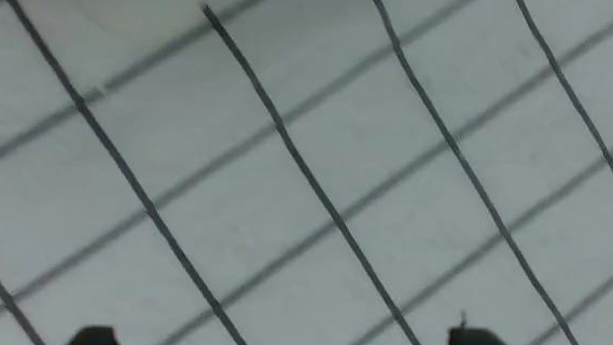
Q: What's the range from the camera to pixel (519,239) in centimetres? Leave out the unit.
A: 33.5
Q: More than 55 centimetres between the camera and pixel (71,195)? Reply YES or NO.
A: NO
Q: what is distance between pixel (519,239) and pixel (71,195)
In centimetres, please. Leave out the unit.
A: 15.2
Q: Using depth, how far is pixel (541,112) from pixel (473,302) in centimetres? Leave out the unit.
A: 6.9
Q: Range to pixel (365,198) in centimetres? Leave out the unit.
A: 31.3
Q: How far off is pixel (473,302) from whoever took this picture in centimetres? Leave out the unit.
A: 32.9
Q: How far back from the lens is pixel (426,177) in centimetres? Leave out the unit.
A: 32.1
